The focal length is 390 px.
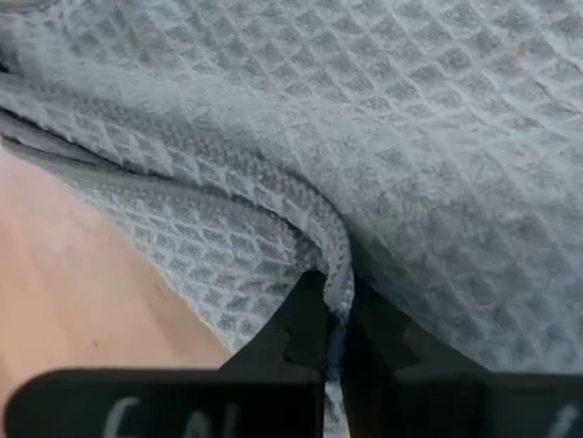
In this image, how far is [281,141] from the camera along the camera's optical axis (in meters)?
0.11

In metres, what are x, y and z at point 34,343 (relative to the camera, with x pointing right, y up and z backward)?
(-0.107, -0.052, -0.163)

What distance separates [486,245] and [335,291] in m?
0.04

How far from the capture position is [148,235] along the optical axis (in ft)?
0.40

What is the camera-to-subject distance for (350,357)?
0.263 ft

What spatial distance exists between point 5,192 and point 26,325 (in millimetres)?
55

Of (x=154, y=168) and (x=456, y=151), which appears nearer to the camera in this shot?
(x=456, y=151)

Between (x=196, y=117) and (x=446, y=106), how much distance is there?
69 millimetres

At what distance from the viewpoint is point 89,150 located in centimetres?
12.4

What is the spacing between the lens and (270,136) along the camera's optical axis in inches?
4.24

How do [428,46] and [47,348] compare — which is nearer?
[428,46]

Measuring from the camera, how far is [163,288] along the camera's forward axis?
135 mm

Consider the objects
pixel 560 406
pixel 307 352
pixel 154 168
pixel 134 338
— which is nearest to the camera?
pixel 560 406

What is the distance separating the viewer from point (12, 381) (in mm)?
172

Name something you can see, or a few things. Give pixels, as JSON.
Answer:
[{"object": "grey towel", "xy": [323, 248]}]

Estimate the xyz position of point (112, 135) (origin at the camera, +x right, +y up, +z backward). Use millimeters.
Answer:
(-53, 25, -118)

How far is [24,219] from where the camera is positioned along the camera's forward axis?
0.517 feet

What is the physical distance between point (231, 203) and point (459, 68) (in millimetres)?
69
